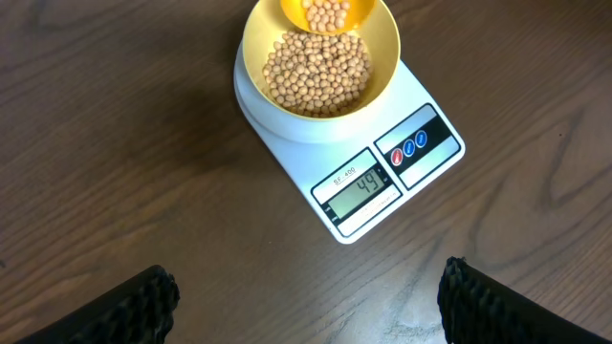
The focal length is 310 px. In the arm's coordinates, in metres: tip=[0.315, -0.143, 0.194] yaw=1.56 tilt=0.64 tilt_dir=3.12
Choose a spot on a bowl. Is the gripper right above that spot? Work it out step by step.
Bowl: pixel (269, 24)
Going straight down, the gripper lands at: (305, 247)
Gap right in the image ≈ -0.031 m
Gap up in the image ≈ 0.176 m
Image right, in the arm's axes = (cos(yaw), sin(yaw)) = (cos(1.56), sin(1.56)) = (0.011, 1.000)
Image up, in the arm's axes = (-sin(yaw), cos(yaw)) = (-1.000, 0.011)
Move = gap right · image right + gap up · image up = -0.031 · (0.011, 1.000) + 0.176 · (-1.000, 0.011) = (-0.176, -0.029) m
New position = tip + move = (0.315, -0.143) + (-0.176, -0.029) = (0.139, -0.172) m
Distance to move = √((-0.176)² + (-0.029)²) = 0.178 m
Lined up (within 0.02 m)? 0.178 ≥ 0.02, so no
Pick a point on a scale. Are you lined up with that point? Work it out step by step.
Scale: pixel (358, 175)
Going straight down, the gripper lands at: (305, 247)
Gap right in the image ≈ 0.047 m
Gap up in the image ≈ 0.065 m
Image right, in the arm's axes = (cos(yaw), sin(yaw)) = (cos(1.56), sin(1.56)) = (0.011, 1.000)
Image up, in the arm's axes = (-sin(yaw), cos(yaw)) = (-1.000, 0.011)
Move = gap right · image right + gap up · image up = 0.047 · (0.011, 1.000) + 0.065 · (-1.000, 0.011) = (-0.064, 0.048) m
New position = tip + move = (0.315, -0.143) + (-0.064, 0.048) = (0.251, -0.095) m
Distance to move = √((-0.064)² + 0.048²) = 0.080 m
Lined up (within 0.02 m)? 0.080 ≥ 0.02, so no
